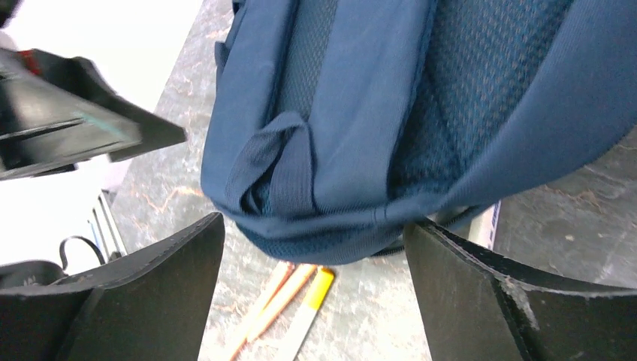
Give me the depth of point (x=418, y=159). (Unit: inches) Format: JSON -> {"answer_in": 4.6}
Which is nearer to us in this shot, point (x=488, y=164) or point (x=580, y=216)? Format: JSON -> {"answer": "point (x=488, y=164)"}
Next: point (x=556, y=83) or point (x=45, y=95), which is closer to the camera? Format: JSON -> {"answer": "point (x=556, y=83)"}
Which is farther from the spot the photo was taken from, point (x=456, y=283) or point (x=268, y=301)? Format: JSON -> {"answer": "point (x=268, y=301)"}
In the actual world, point (x=556, y=83) is how far from point (x=580, y=216) (inches)? Format: JSON -> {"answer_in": 4.1}
